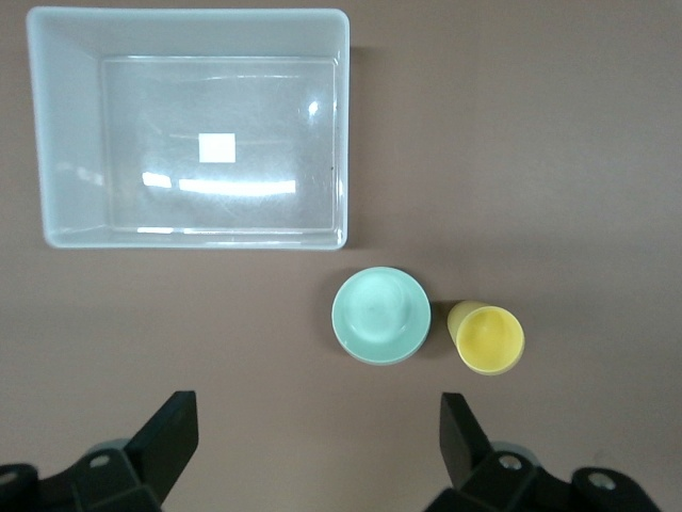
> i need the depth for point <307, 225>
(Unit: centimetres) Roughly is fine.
53 centimetres
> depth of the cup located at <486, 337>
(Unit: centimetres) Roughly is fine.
51 centimetres
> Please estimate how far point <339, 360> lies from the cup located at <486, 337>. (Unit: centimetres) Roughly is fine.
19 centimetres
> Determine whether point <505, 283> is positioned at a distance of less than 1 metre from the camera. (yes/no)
Yes
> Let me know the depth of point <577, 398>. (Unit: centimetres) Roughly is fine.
56 centimetres
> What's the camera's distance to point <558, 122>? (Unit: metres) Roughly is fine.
0.52 metres
